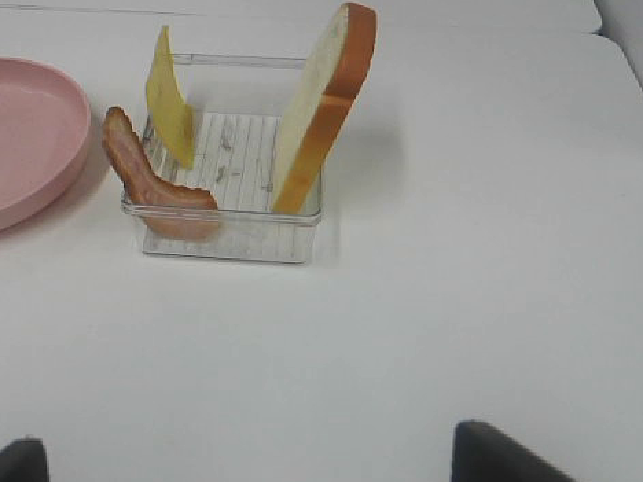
[request] If the camera image were accidentally flipped horizontally once, which side of the gripper would the bread at column 337, row 66 be on, right or left?
[reply] Left
[request] Scanning the picture right to left like Arabic text, which would you reach first, the bread at column 337, row 66 or the bacon strip at column 147, row 190?
[reply] The bread
